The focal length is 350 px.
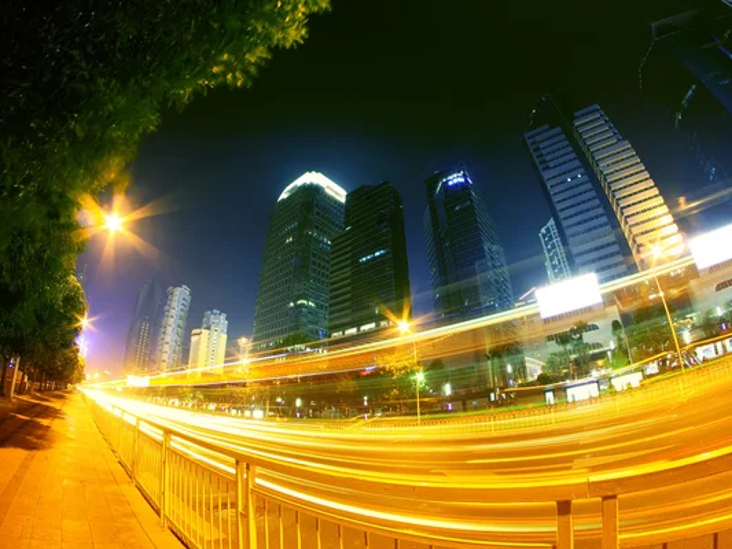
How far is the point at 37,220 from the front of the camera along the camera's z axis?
4.10 m

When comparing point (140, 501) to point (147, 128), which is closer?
point (147, 128)

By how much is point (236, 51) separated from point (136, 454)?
7728 millimetres

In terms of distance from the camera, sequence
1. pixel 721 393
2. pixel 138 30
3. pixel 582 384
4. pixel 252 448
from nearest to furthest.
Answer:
pixel 138 30 < pixel 252 448 < pixel 721 393 < pixel 582 384

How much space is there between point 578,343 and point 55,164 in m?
74.1

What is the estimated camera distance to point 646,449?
989 cm

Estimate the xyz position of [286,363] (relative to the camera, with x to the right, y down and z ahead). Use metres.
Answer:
(-14.96, 16.79, 67.22)

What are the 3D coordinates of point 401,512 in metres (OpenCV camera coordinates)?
(0.23, 1.55, 2.30)

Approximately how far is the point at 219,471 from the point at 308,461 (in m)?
10.1

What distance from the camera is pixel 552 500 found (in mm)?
1811

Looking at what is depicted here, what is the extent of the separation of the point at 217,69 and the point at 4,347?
2635cm

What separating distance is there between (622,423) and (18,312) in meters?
23.7

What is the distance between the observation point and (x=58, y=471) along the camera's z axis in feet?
25.1

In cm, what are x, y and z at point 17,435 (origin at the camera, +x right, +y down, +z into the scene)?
(-1119, 519, 1152)

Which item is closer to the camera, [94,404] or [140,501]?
[140,501]

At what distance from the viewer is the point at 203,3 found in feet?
11.7

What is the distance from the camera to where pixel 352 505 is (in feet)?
8.55

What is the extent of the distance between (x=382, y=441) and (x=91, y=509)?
1655cm

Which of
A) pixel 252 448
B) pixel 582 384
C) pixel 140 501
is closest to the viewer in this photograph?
pixel 140 501

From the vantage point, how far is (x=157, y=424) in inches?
242

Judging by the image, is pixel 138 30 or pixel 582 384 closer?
pixel 138 30

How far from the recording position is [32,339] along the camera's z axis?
1939cm

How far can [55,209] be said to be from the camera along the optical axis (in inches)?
276
